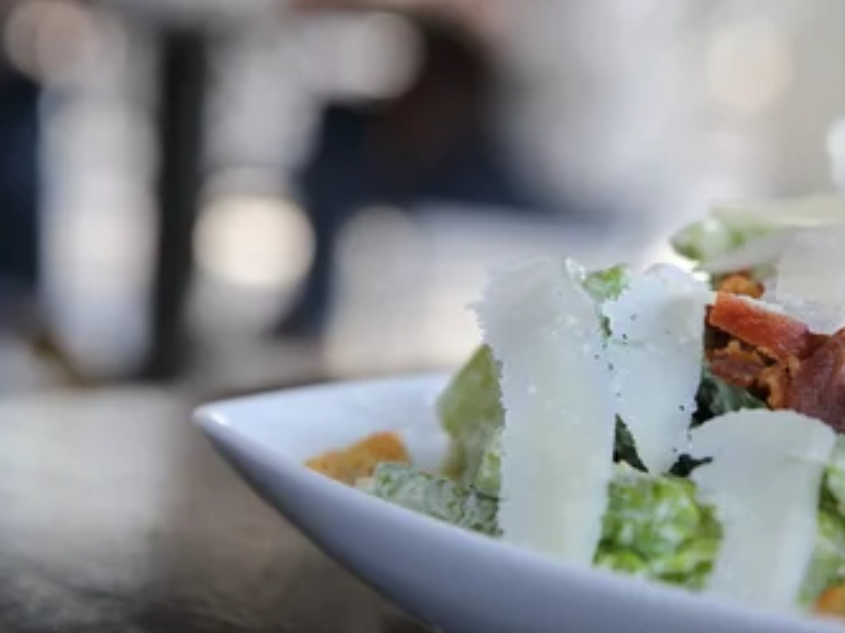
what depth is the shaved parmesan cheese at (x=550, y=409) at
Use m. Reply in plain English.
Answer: The scene depth at the shaved parmesan cheese at (x=550, y=409) is 0.473 metres.
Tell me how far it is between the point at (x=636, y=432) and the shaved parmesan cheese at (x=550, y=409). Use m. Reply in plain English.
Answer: From the point at (x=636, y=432) to the shaved parmesan cheese at (x=550, y=409) it is 0.015 metres.
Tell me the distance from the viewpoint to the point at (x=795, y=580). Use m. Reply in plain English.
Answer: The point at (x=795, y=580) lies at roughly 0.443 metres from the camera.
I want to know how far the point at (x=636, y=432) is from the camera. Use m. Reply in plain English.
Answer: From the lens, the point at (x=636, y=432) is about 0.476 metres away.
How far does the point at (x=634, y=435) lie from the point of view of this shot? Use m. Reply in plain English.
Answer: From the lens, the point at (x=634, y=435) is about 0.475 metres away.
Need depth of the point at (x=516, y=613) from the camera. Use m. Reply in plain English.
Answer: Along the camera's viewing axis, the point at (x=516, y=613) is 0.445 metres out.
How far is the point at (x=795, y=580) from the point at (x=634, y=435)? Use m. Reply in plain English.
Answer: The real-world distance between the point at (x=795, y=580) and the point at (x=634, y=435) is approximately 0.046 metres.
